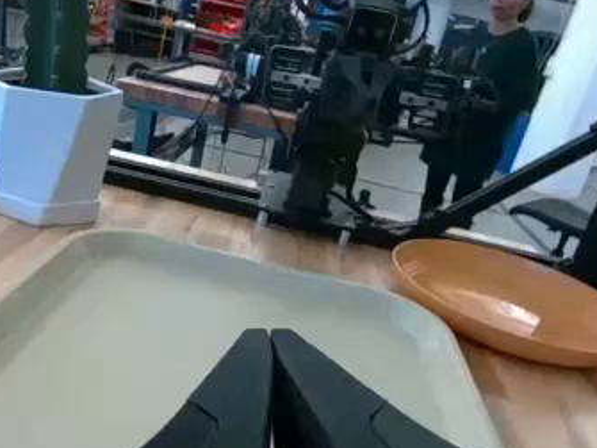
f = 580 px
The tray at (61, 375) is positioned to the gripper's left.
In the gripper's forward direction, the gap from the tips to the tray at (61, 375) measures nine inches.
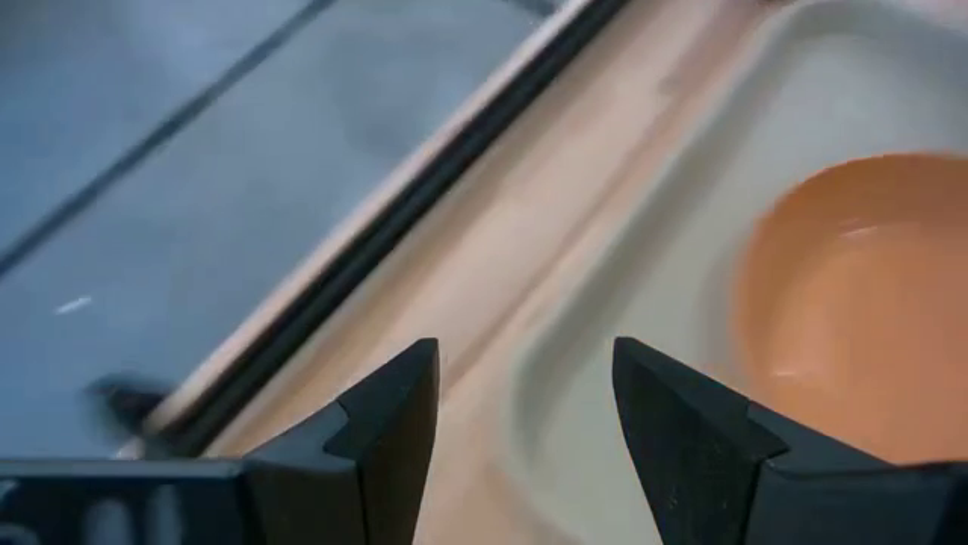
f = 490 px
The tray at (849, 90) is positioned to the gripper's right.
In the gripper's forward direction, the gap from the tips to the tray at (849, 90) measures twelve inches.
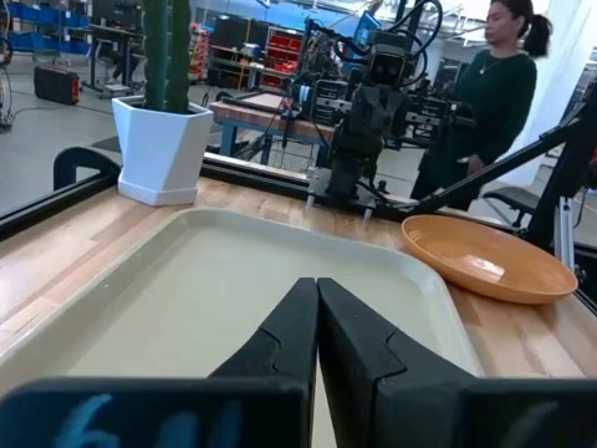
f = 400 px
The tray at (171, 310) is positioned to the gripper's left.
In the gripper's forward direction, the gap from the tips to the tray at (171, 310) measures nine inches.
